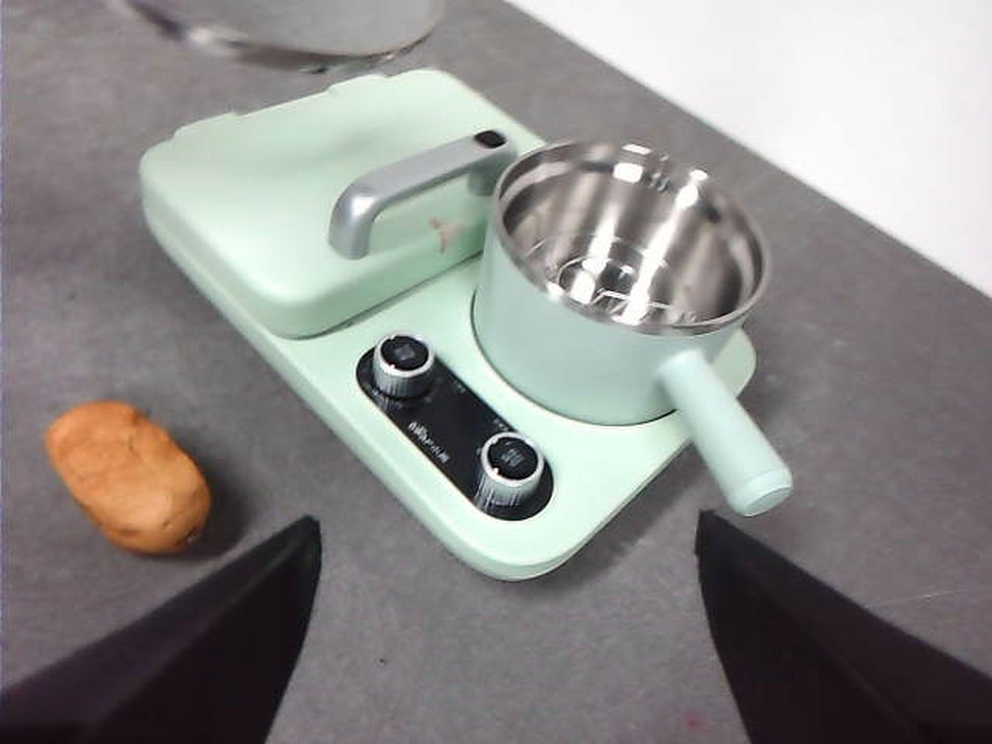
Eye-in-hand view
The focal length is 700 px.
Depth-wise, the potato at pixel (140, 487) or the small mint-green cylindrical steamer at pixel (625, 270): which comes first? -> potato
